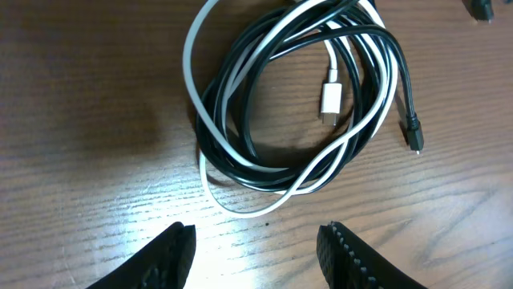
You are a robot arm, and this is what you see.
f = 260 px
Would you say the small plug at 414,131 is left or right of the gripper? right
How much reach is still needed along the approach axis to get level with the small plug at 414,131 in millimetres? 93 mm
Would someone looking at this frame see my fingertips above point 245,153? no
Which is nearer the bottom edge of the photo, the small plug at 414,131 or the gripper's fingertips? the gripper's fingertips
